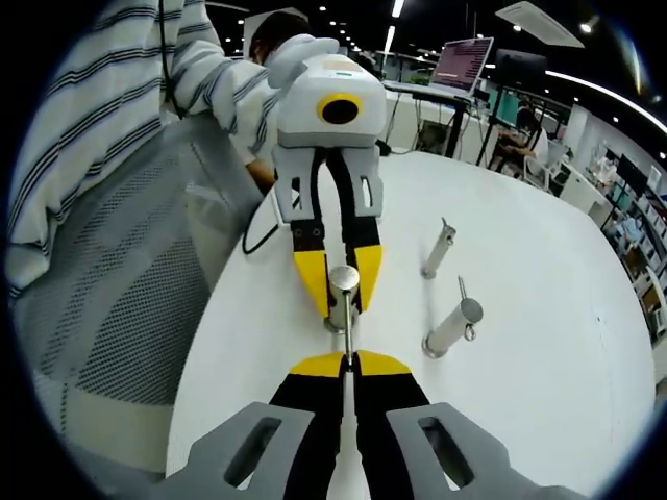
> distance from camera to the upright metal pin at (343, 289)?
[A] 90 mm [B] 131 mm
B
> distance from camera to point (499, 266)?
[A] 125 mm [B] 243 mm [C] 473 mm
B
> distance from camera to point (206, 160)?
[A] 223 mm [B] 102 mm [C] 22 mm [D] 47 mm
A
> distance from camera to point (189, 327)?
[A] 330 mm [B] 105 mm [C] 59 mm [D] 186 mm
D
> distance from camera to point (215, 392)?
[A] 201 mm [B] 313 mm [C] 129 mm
C
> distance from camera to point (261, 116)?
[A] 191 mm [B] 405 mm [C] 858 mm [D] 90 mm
A
